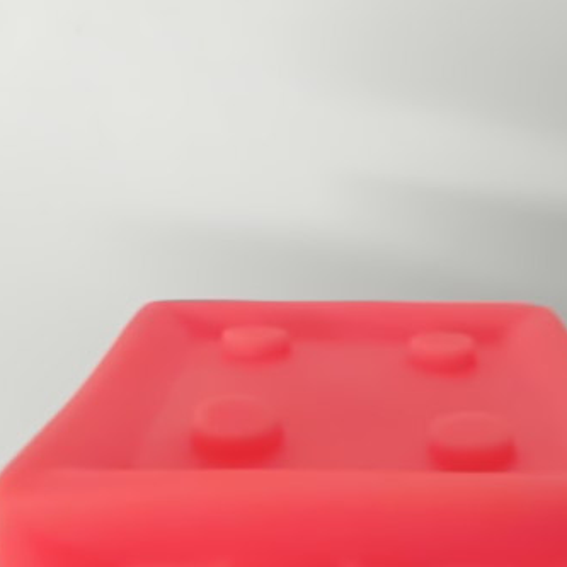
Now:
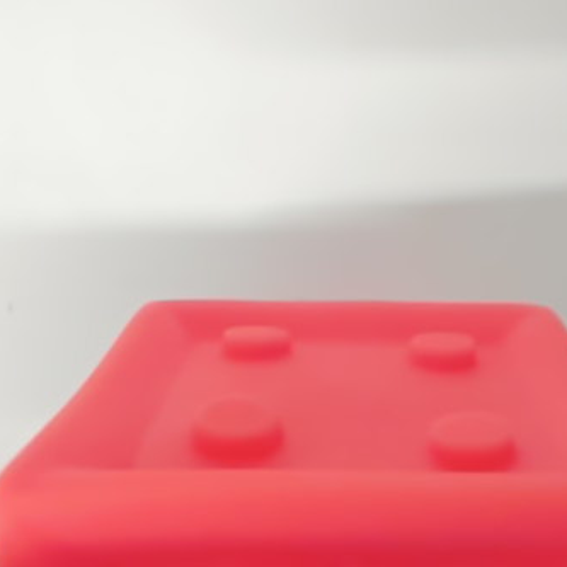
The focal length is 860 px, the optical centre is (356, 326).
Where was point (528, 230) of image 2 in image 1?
[444, 67]
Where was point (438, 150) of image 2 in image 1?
out of view
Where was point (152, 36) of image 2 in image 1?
out of view
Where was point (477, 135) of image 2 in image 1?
out of view
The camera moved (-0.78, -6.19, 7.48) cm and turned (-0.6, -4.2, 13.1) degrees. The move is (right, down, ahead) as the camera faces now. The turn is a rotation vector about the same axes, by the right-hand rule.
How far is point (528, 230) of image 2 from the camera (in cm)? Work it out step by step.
Match in image 1: (444, 67)
Lens distortion: small
Without the rotation = (444, 67) rotated by (0.6, 4.2, -13.1) degrees = (445, 35)
Disparity in y = 35 − 230 = -195 px
Pixels from centre = 35 − 326 = -291 px
Depth = (focal length × move down − pixels from centre × move ahead) ÷ disparity = (860 × (-6.19) − (-291) × 7.48) ÷ (-195) = (-5323.4 − (-2176.68)) ÷ (-195) = -3146.72 ÷ (-195) = 16.1 cm
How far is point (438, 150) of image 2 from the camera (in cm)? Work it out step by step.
Match in image 1: out of view, so can't triangulate
Depth by eye ≈ 15.9 cm
